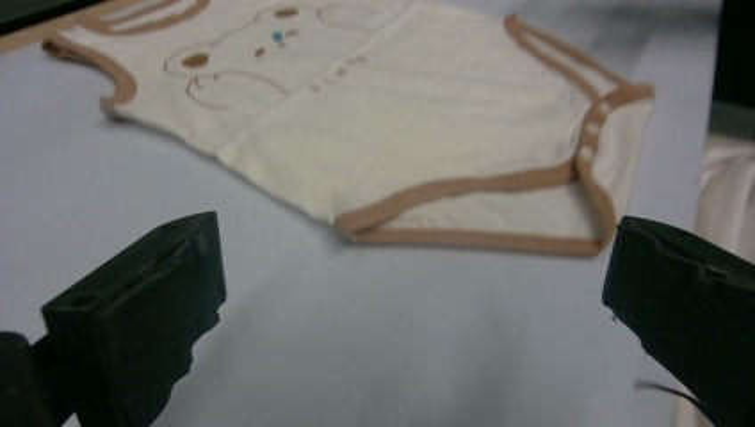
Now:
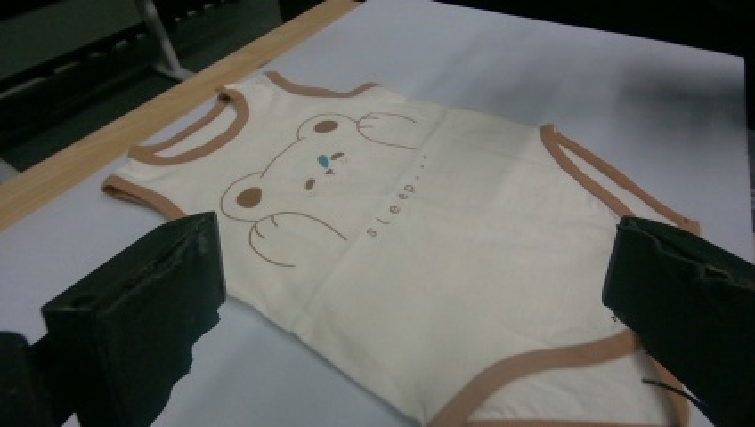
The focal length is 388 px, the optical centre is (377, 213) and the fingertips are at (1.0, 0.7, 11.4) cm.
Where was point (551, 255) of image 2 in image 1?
[497, 108]
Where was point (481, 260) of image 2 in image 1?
[423, 110]
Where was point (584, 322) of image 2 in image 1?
[521, 158]
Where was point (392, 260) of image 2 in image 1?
[330, 107]
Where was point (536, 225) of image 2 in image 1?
[486, 87]
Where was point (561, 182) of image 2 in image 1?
[520, 57]
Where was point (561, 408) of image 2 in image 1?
[484, 223]
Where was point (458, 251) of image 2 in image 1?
[400, 103]
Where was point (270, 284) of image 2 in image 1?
[200, 121]
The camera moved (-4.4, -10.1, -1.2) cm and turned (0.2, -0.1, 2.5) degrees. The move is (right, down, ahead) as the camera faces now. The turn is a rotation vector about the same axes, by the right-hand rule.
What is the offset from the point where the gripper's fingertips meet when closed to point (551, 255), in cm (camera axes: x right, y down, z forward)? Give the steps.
Match in image 1: (497, 108)
Lens distortion: small
Corrected for the turn = (497, 108) rotated by (-0.2, 0.1, -2.5) degrees = (493, 104)
Parallax in y = 104 − 255 = -151 px
Pixels from centre = 104 − 213 = -109 px
Depth = (focal length × move down − pixels from centre × move ahead) ÷ parallax = (388 × (-10.1) − (-109) × (-1.2)) ÷ (-151) = (-3918.8 − 130.8) ÷ (-151) = -4049.6 ÷ (-151) = 26.8 cm
Right of the camera = (x − centre x) × depth ÷ focal length = (551 − 377) × 26.8 ÷ 388 = 12.0 cm
Down from the camera = (y − centre y) × depth ÷ focal length = (255 − 213) × 26.8 ÷ 388 = 2.9 cm
Offset = (right, down, depth) − fingertips = (12.0, 2.9, 26.8) − (1.0, 0.7, 11.4) = (11.0, 2.2, 15.4) cm
Would the fingertips close on that exact spot? no
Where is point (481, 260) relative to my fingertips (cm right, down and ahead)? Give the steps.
Match in image 1: (423, 110)
Lens distortion: small
Corrected for the turn = (423, 110) rotated by (-0.2, 0.1, -2.5) degrees = (419, 110)
Parallax in y = 110 − 260 = -150 px
Pixels from centre = 110 − 213 = -103 px
Depth = (focal length × move down − pixels from centre × move ahead) ÷ parallax = (388 × (-10.1) − (-103) × (-1.2)) ÷ (-150) = (-3918.8 − 123.6) ÷ (-150) = -4042.4 ÷ (-150) = 26.9 cm
Right of the camera = (x − centre x) × depth ÷ focal length = (481 − 377) × 26.9 ÷ 388 = 7.2 cm
Down from the camera = (y − centre y) × depth ÷ focal length = (260 − 213) × 26.9 ÷ 388 = 3.3 cm
Offset = (right, down, depth) − fingertips = (7.2, 3.3, 26.9) − (1.0, 0.7, 11.4) = (6.2, 2.6, 15.5) cm
Would the fingertips close on that exact spot? no
